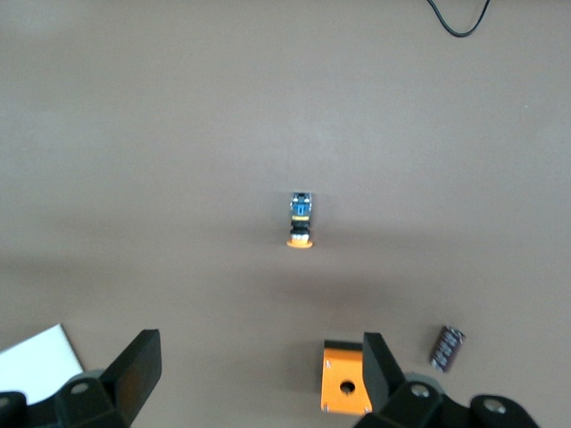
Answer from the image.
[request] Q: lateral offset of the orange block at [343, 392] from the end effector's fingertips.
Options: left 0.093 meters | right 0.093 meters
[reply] right 0.093 meters
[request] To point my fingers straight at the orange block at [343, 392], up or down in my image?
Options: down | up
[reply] down
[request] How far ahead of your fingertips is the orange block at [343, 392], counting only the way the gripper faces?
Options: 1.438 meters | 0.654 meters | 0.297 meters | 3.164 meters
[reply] 0.297 meters
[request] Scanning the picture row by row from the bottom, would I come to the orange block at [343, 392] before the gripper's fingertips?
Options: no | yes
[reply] yes
